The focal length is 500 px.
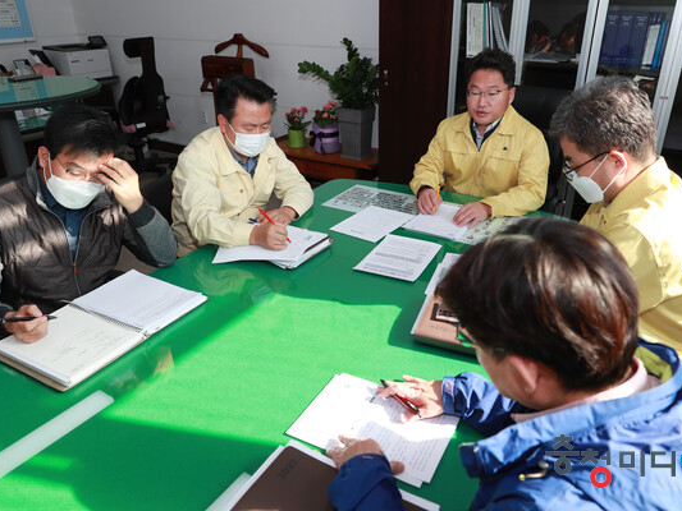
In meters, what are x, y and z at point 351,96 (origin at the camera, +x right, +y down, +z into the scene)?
(0.08, -1.15, 3.62)

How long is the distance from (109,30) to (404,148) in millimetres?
3686

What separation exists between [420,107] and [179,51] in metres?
2.76

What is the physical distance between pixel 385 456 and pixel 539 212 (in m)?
1.45

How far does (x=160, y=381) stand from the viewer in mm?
1113

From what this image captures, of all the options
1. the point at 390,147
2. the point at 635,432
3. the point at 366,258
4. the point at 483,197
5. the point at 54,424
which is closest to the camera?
the point at 635,432

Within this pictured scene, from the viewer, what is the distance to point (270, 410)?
103 cm

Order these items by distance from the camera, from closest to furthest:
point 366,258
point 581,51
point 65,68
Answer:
point 366,258 < point 581,51 < point 65,68

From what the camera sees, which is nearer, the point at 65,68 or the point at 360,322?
the point at 360,322

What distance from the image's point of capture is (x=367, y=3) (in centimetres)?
367

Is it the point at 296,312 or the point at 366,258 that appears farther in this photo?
the point at 366,258

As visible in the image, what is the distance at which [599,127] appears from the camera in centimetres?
133

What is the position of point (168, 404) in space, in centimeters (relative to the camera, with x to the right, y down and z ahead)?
(-36, 31, 105)

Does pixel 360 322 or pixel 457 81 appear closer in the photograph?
pixel 360 322

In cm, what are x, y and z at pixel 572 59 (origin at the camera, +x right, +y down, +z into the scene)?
(138, -117, 295)

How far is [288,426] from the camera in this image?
3.26 ft

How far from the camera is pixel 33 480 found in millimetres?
890

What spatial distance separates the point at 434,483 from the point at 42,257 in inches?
51.7

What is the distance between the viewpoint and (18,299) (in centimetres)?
157

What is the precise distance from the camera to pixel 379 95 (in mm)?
3435

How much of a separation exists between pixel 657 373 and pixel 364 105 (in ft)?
10.4

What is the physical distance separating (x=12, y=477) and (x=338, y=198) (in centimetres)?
152

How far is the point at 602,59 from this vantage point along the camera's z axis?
2886mm
